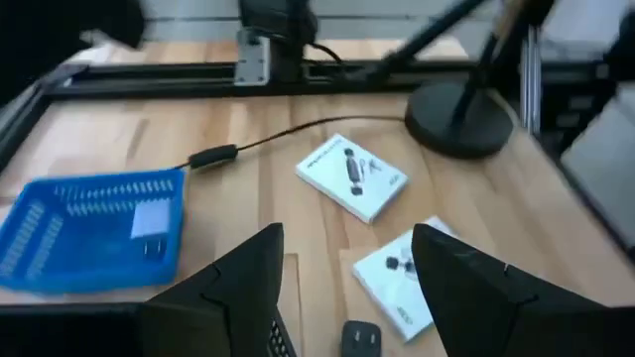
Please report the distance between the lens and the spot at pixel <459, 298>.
About 77 mm.

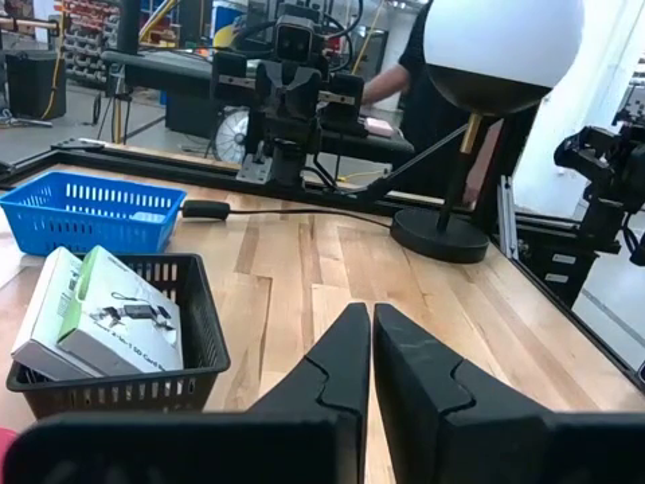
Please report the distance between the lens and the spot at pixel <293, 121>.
About 690 mm.

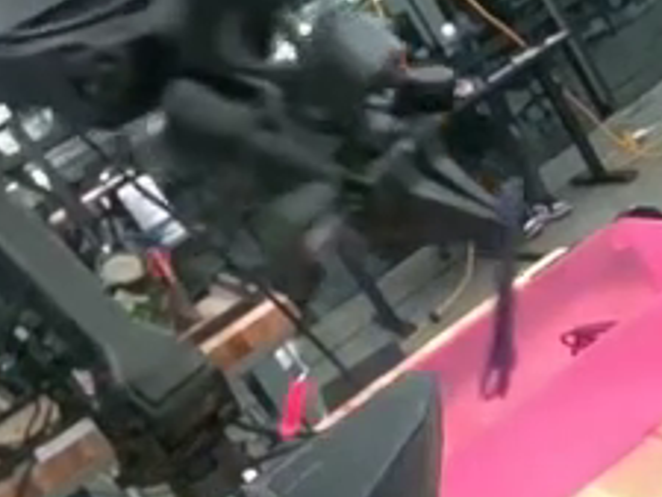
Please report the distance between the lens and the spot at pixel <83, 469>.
About 1747 mm.

